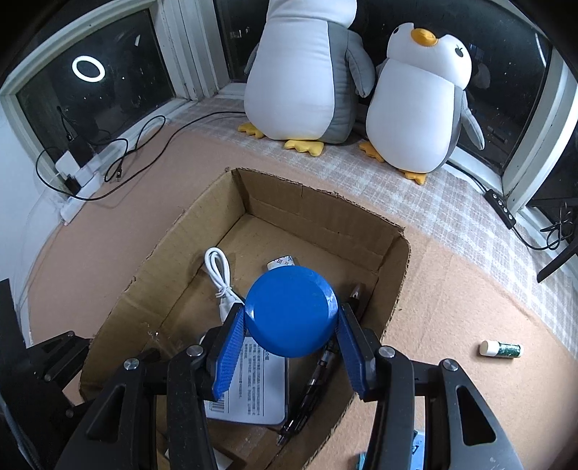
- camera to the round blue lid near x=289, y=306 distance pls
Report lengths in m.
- I'd say 0.111 m.
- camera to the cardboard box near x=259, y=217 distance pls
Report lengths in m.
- I'd say 0.232 m.
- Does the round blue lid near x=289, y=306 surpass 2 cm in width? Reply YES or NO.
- YES.
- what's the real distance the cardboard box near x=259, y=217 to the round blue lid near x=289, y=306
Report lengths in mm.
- 140 mm or so.
